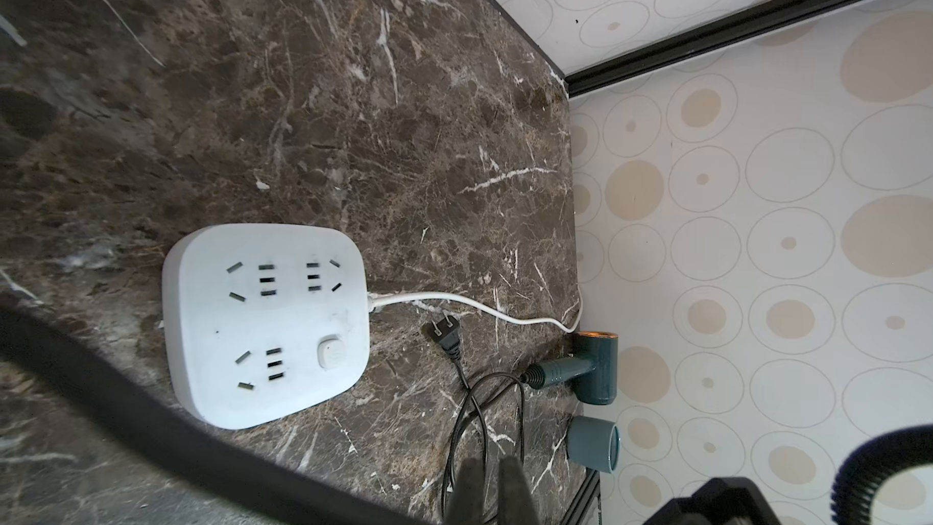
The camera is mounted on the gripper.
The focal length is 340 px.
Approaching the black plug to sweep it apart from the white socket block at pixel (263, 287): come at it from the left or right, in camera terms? left
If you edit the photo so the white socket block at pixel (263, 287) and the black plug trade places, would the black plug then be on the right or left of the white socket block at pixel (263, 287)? left
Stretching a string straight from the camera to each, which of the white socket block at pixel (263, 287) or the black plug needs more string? the black plug
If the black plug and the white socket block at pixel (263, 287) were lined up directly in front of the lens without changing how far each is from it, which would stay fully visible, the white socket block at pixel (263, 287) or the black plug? the white socket block
